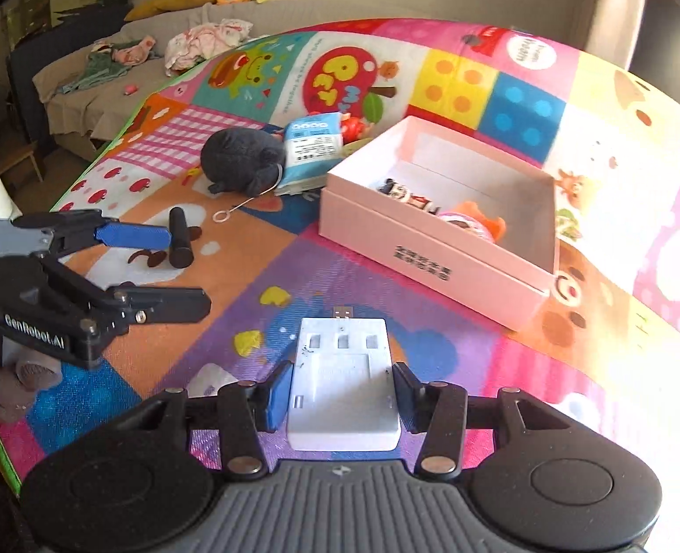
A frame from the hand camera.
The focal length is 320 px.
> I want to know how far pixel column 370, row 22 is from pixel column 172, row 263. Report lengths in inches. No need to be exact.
19in
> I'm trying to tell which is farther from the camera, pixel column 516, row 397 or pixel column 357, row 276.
pixel column 357, row 276
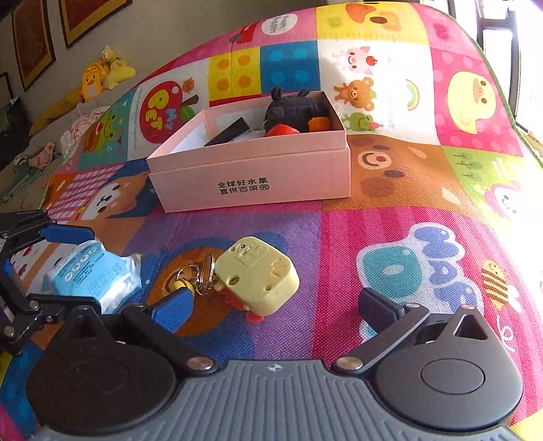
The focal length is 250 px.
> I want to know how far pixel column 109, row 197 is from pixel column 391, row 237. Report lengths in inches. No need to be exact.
16in
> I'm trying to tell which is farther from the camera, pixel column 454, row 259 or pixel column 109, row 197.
pixel column 109, row 197
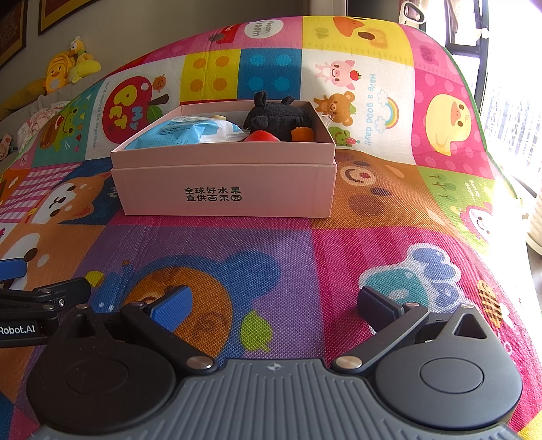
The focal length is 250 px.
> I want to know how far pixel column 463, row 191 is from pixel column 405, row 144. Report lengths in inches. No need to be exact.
5in
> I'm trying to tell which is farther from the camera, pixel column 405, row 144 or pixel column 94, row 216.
pixel column 405, row 144
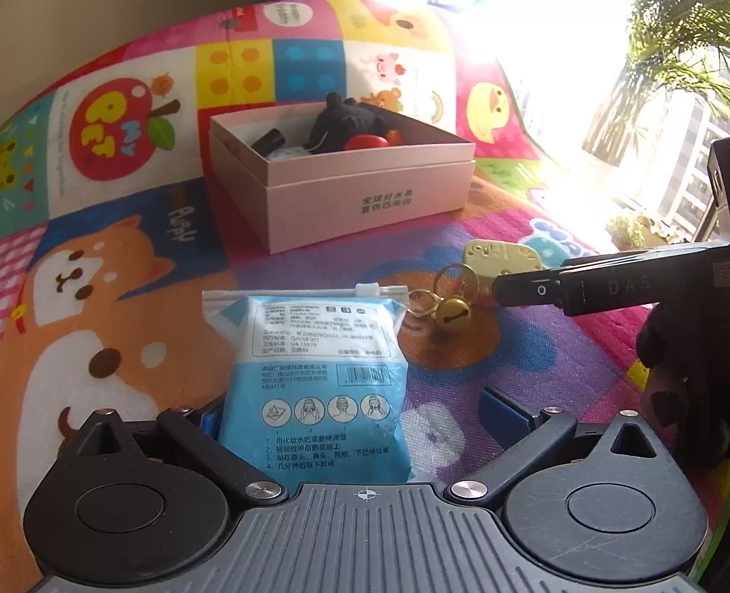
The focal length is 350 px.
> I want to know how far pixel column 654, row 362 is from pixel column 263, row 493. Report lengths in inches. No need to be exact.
8in
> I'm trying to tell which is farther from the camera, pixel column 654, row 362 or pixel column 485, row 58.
pixel column 485, row 58
